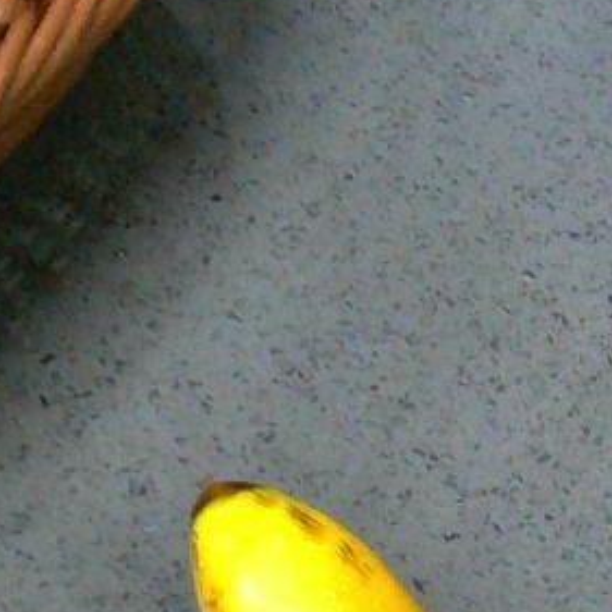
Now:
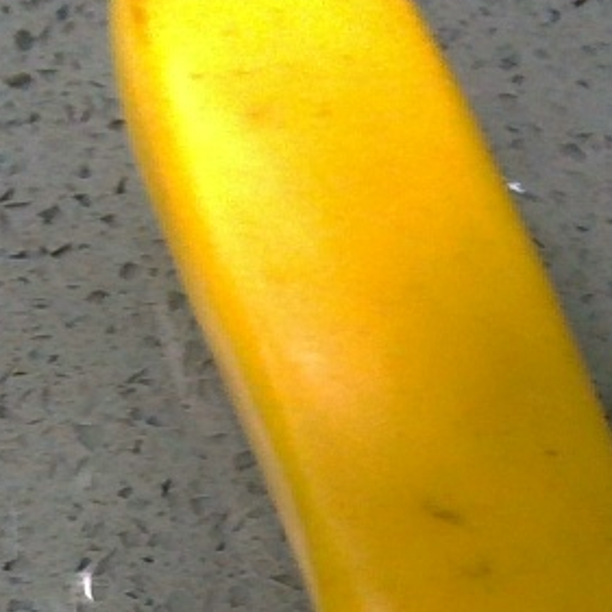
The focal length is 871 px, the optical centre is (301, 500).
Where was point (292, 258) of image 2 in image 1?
out of view
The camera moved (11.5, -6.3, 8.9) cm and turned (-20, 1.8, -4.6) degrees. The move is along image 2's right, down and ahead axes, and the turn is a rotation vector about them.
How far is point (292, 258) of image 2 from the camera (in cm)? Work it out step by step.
Match in image 1: out of view, so can't triangulate
Depth by eye ≈ 8.0 cm
